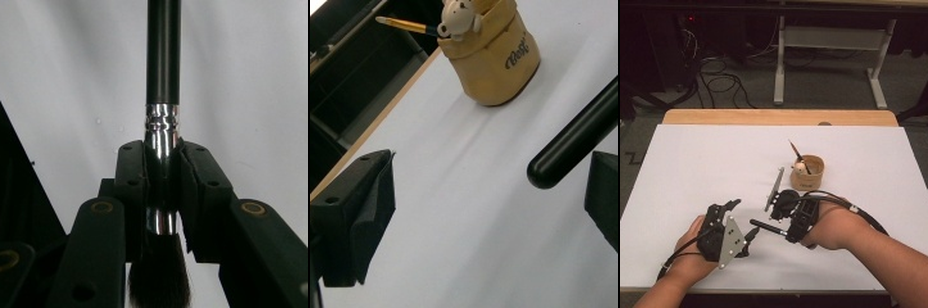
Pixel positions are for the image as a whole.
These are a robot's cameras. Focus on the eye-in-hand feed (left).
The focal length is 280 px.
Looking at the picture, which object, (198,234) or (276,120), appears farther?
(276,120)

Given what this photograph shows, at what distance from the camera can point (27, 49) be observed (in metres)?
0.173

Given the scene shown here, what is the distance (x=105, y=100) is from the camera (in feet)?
0.587

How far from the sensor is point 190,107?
180 millimetres

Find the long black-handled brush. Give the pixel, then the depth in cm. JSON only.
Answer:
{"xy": [163, 58], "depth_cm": 8.1}

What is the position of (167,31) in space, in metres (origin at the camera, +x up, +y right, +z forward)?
(0.035, 0.004, 0.081)

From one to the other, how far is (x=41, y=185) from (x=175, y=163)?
0.138m

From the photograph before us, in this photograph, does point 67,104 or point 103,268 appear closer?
point 103,268

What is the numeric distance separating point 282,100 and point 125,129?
0.332 feet

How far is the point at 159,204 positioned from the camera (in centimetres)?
8.8

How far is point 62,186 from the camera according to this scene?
190 millimetres

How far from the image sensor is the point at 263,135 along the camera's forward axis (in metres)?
0.184

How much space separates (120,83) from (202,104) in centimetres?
5.4

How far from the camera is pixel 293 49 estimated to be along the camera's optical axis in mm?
175

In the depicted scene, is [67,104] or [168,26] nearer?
[168,26]

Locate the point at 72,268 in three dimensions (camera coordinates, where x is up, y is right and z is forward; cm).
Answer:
(-2.1, -1.5, 5.1)

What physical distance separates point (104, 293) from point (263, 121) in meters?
0.163

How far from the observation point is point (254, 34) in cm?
17.3
